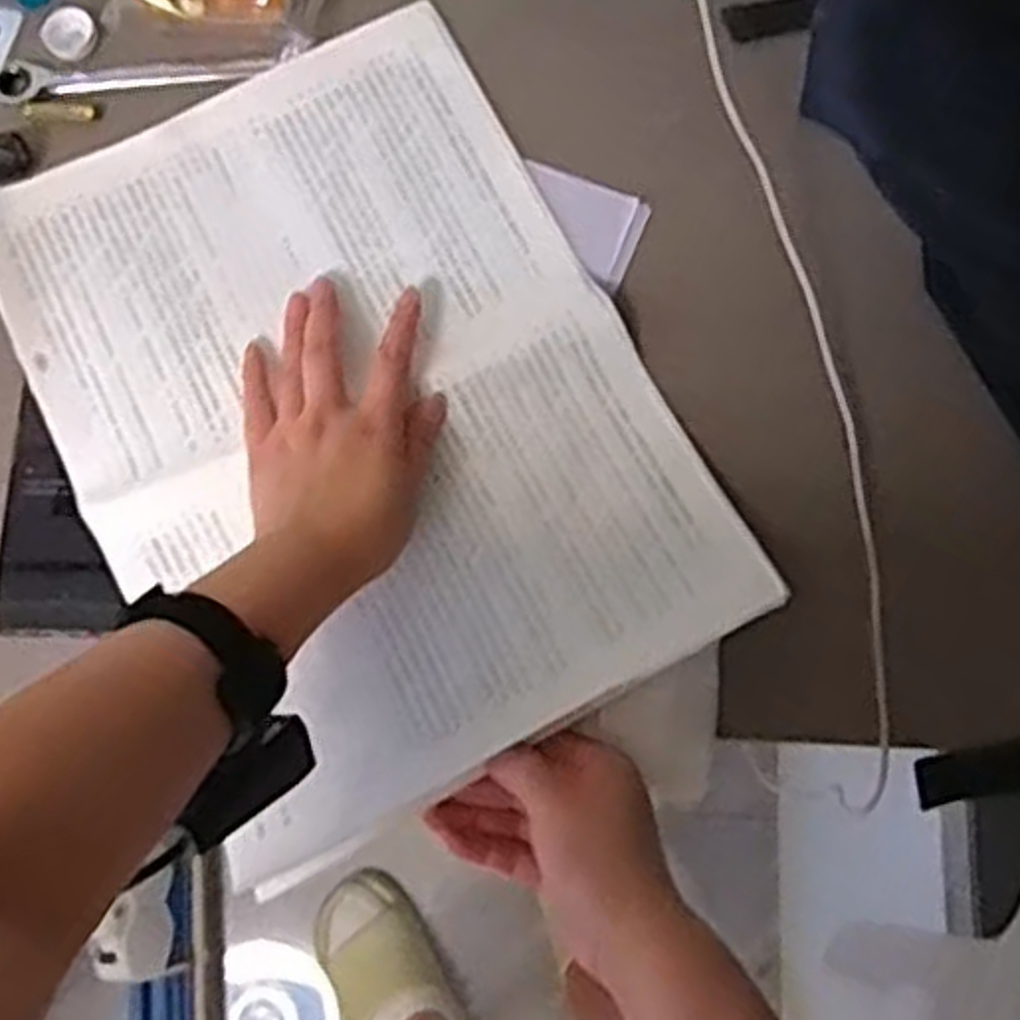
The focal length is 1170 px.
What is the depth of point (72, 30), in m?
0.725
